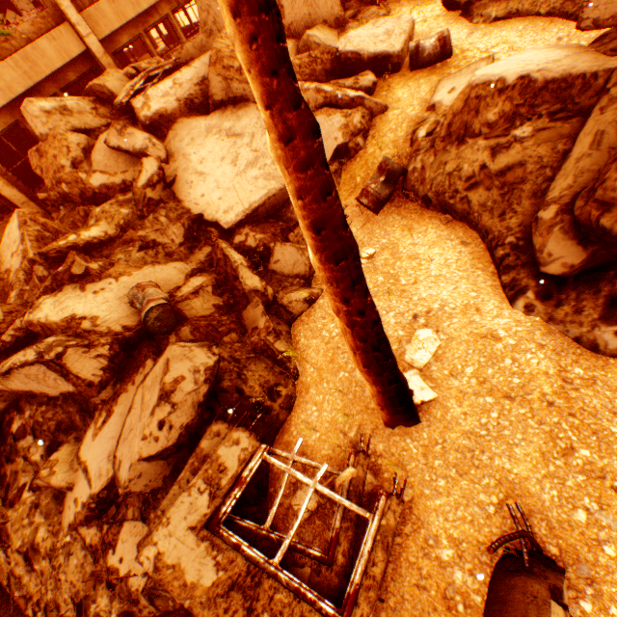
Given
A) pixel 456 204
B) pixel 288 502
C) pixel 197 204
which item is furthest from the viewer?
pixel 197 204

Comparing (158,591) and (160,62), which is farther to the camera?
(160,62)

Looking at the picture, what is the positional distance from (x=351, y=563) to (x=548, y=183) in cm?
472

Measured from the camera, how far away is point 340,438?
3768 mm

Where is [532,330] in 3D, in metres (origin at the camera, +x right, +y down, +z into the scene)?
(2.46, 0.24, 3.38)

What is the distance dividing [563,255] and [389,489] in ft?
9.75

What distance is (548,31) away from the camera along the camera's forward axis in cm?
626

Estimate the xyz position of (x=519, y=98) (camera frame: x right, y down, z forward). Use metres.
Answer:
(2.90, -2.89, 4.25)

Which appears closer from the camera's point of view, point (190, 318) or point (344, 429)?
point (344, 429)

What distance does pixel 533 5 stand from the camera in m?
6.57

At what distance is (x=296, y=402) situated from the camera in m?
4.38

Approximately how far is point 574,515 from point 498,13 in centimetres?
968

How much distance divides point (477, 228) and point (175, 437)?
496 centimetres

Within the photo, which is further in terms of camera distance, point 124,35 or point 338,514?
point 124,35

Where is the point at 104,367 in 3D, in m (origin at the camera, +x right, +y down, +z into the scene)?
(-3.12, 0.91, 4.73)

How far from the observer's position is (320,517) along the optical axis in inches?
131

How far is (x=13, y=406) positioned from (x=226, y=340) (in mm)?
3727

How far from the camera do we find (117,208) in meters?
6.60

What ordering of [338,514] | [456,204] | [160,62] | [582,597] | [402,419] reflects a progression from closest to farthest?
[582,597], [338,514], [402,419], [456,204], [160,62]

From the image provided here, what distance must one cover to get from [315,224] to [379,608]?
321cm

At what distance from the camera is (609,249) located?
9.78 ft

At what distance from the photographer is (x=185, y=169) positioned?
23.8 ft

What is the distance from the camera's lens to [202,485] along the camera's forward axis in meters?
2.97
